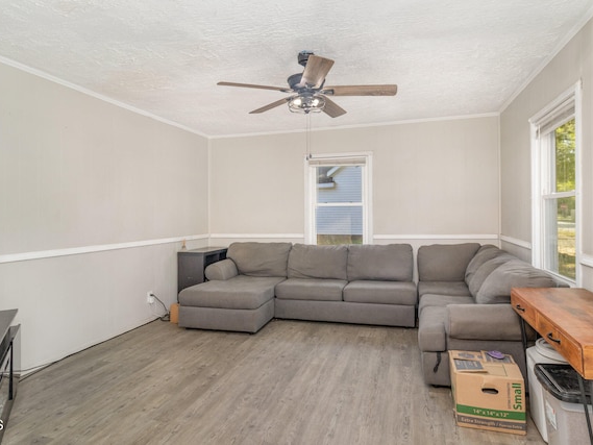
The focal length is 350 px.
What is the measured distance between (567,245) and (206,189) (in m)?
4.70

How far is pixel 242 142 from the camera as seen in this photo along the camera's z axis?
5.58m

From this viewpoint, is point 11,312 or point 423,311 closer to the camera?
point 11,312

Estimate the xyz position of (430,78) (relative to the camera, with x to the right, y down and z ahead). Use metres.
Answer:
(1.28, -1.37, 3.30)

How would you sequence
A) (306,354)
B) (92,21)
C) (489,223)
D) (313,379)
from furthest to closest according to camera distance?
1. (489,223)
2. (306,354)
3. (313,379)
4. (92,21)

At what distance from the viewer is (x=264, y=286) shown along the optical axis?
432 cm

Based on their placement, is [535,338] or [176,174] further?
[176,174]

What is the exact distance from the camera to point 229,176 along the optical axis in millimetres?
5659

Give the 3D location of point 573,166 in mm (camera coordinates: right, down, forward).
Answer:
(2121, -430, 2635)

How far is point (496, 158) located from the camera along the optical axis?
450 cm

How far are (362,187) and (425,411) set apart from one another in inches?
132

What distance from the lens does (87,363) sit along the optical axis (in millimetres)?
3163

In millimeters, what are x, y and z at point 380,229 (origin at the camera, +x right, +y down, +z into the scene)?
(1215, 106, 5000)

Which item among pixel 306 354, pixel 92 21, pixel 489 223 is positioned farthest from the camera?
pixel 489 223

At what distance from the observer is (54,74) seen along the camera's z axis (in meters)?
3.14

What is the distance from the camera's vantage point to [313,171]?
17.6ft

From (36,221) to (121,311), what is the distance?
1.35 metres

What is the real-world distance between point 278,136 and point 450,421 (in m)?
4.32

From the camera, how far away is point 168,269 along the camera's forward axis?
469 centimetres

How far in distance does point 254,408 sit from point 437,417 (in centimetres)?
122

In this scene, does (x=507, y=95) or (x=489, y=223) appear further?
(x=489, y=223)

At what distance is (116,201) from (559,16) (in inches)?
165

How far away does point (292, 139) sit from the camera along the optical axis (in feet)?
17.6
